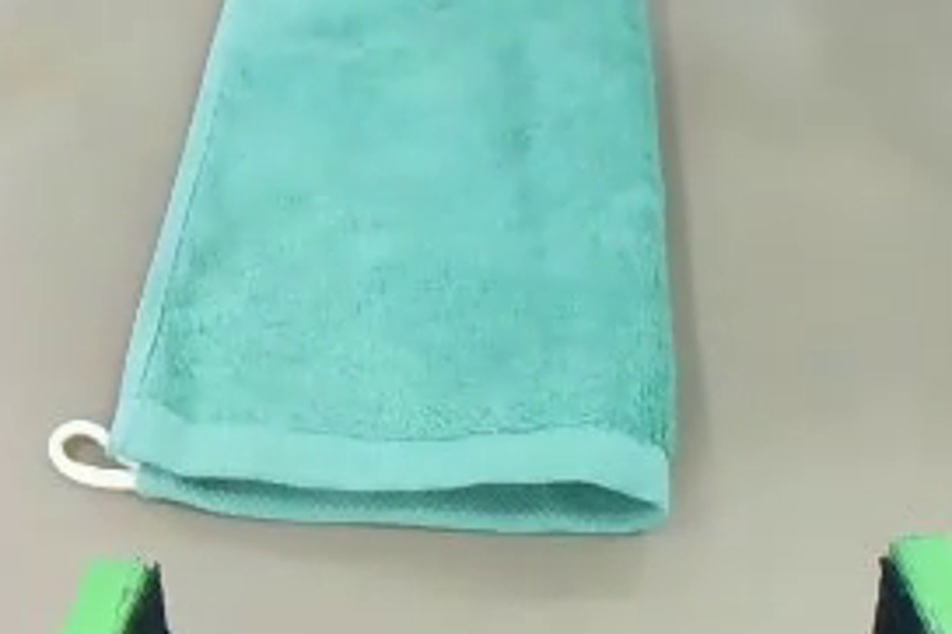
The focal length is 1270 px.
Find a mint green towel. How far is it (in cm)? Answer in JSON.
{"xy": [404, 324], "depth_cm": 41.1}
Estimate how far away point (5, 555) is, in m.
0.357
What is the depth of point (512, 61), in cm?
49.0
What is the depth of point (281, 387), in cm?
39.1
